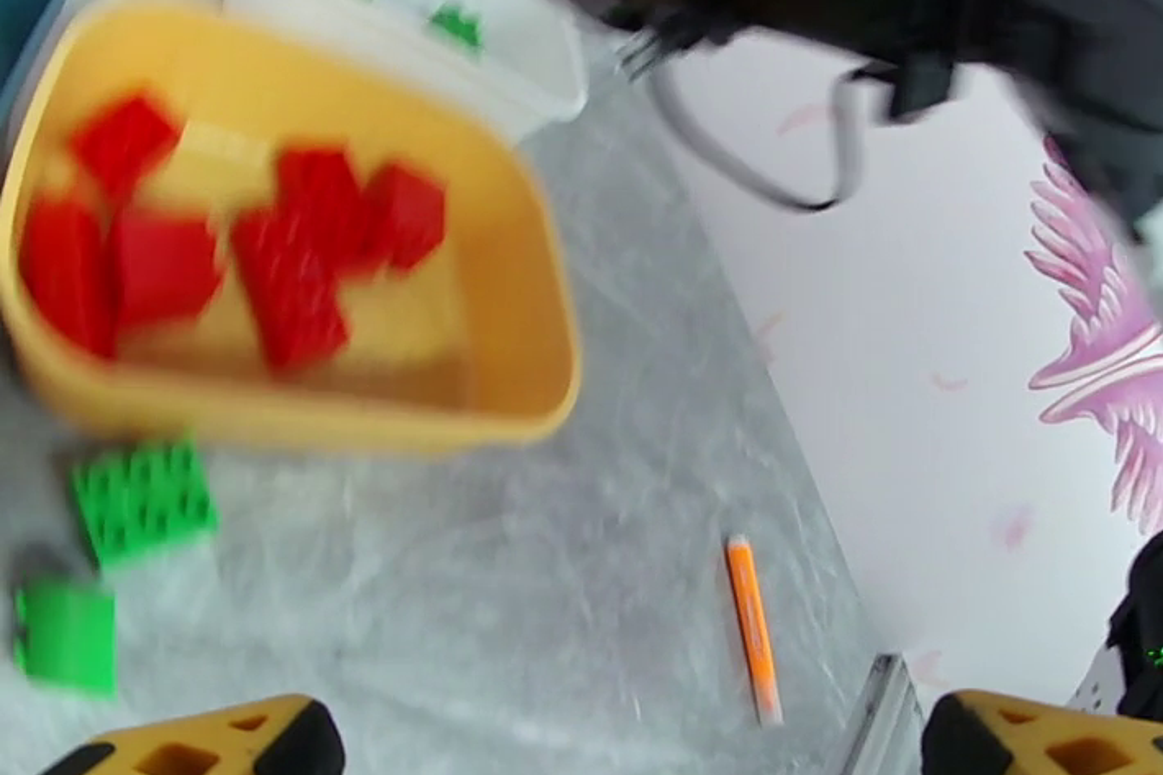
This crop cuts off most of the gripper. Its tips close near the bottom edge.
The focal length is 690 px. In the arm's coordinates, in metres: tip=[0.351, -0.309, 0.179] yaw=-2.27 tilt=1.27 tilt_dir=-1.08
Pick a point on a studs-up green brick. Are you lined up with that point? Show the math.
Studs-up green brick: at (143, 498)
Going straight down, the gripper lands at: (241, 737)
Gap right in the picture ≈ -0.056 m
Gap up in the picture ≈ 0.061 m
Picture right, in the arm's axes = (cos(yaw), sin(yaw)) = (cos(-2.27), sin(-2.27)) = (-0.644, -0.765)
Picture up, in the arm's axes = (-sin(yaw), cos(yaw)) = (0.765, -0.644)
Move = gap right · picture right + gap up · picture up = -0.056 · (-0.644, -0.765) + 0.061 · (0.765, -0.644) = (0.083, 0.004) m
Goal = tip + move = (0.351, -0.309) + (0.083, 0.004) = (0.434, -0.305) m
Length of the move = √(0.083² + 0.004²) = 0.083 m
Lined up (within 0.02 m)? 0.083 ≥ 0.02, so no
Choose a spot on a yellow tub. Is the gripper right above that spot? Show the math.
Yellow tub: at (461, 358)
Going straight down, the gripper lands at: (241, 737)
Gap right in the picture ≈ 0.064 m
Gap up in the picture ≈ 0.195 m
Picture right, in the arm's axes = (cos(yaw), sin(yaw)) = (cos(-2.27), sin(-2.27)) = (-0.644, -0.765)
Picture up, in the arm's axes = (-sin(yaw), cos(yaw)) = (0.765, -0.644)
Move = gap right · picture right + gap up · picture up = 0.064 · (-0.644, -0.765) + 0.195 · (0.765, -0.644) = (0.108, -0.175) m
Goal = tip + move = (0.351, -0.309) + (0.108, -0.175) = (0.459, -0.484) m
Length of the move = √(0.108² + (-0.175)²) = 0.206 m
Lined up (within 0.02 m)? 0.206 ≥ 0.02, so no
